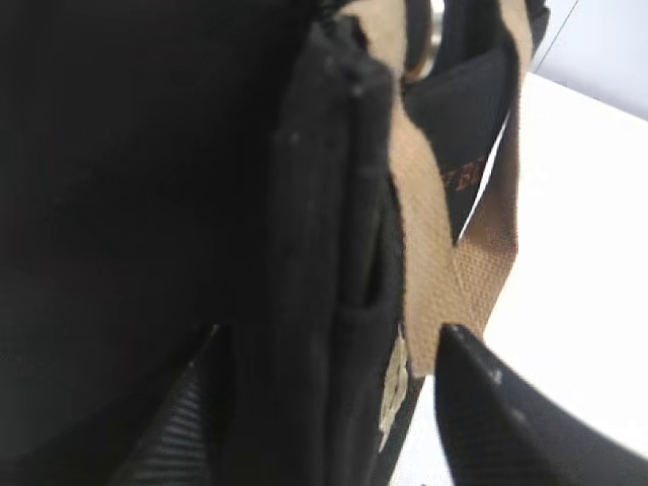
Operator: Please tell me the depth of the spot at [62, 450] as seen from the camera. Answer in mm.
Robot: 70 mm
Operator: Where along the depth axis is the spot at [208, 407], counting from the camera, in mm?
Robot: 92 mm
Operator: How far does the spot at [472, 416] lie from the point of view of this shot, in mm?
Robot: 86 mm
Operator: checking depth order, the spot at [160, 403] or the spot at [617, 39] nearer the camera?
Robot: the spot at [160, 403]
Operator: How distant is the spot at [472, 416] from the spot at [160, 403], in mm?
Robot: 53 mm
